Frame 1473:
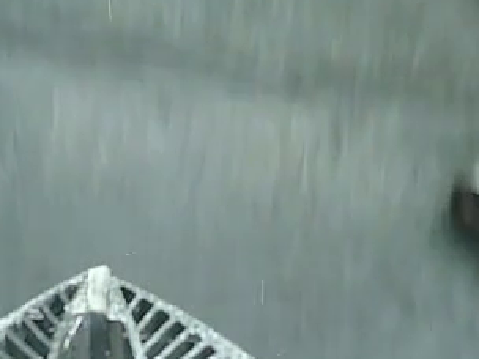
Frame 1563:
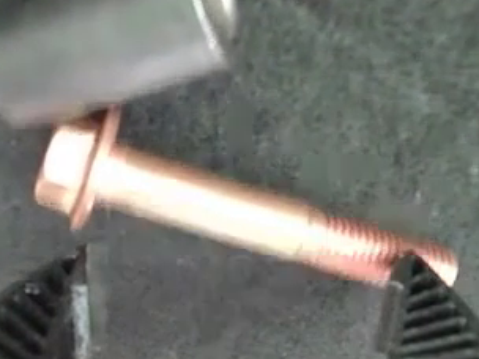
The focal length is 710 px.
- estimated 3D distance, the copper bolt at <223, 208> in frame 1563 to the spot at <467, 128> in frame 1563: 4 cm
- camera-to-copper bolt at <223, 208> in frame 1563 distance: 11 cm
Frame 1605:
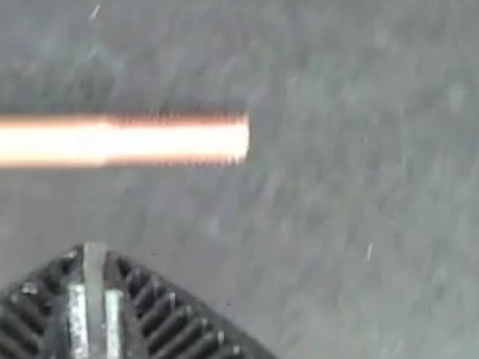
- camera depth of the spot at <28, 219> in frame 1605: 17 cm
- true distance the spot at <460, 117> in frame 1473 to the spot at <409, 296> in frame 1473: 5 cm
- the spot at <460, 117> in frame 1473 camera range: 19 cm
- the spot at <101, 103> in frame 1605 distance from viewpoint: 15 cm
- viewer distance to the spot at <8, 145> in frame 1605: 15 cm
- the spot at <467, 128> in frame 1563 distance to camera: 10 cm
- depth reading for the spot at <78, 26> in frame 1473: 19 cm
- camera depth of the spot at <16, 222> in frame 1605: 17 cm
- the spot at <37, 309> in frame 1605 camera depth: 11 cm
